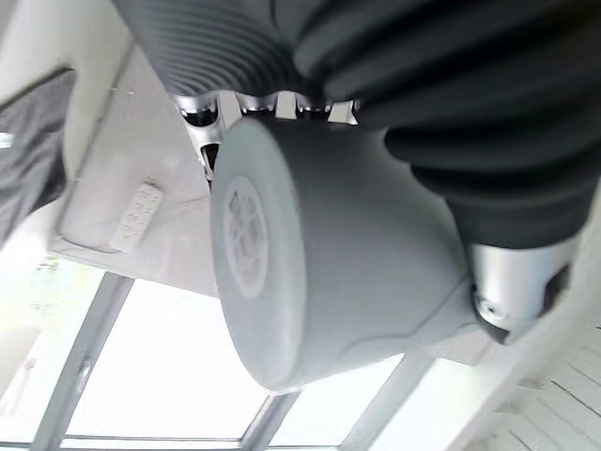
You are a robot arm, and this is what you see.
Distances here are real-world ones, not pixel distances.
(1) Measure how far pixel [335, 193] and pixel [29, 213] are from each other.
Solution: About 60.4 centimetres
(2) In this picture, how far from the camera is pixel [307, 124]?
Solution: About 8.3 centimetres
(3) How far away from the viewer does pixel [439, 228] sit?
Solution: About 8.1 centimetres
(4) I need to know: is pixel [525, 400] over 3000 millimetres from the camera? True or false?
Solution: False
